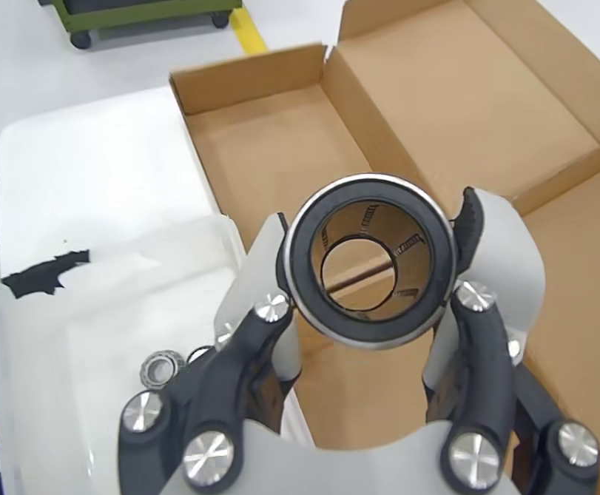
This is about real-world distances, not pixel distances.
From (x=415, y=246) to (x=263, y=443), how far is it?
0.068 meters

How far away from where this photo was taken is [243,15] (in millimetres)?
1455

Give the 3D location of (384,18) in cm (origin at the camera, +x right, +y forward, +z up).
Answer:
(11.0, 44.4, 31.4)

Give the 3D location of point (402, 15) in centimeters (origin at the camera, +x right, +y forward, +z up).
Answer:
(13.7, 44.5, 32.3)

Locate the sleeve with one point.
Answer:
(371,330)

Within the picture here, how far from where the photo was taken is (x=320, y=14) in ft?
4.852

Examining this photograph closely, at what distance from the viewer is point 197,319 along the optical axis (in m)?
0.386

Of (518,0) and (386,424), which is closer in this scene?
(386,424)

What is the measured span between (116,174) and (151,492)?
1.479 feet

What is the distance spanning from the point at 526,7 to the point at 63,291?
600 millimetres

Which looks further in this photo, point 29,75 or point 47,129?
point 29,75

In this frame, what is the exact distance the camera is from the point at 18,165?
1.502ft

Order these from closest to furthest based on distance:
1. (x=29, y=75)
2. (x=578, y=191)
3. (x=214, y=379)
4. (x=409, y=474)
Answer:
(x=409, y=474), (x=214, y=379), (x=578, y=191), (x=29, y=75)

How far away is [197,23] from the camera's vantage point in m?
1.426

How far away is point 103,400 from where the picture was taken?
1.175 feet

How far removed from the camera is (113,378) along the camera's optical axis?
36.6cm

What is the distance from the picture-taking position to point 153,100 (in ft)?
1.629

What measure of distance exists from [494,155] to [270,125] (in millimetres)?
291
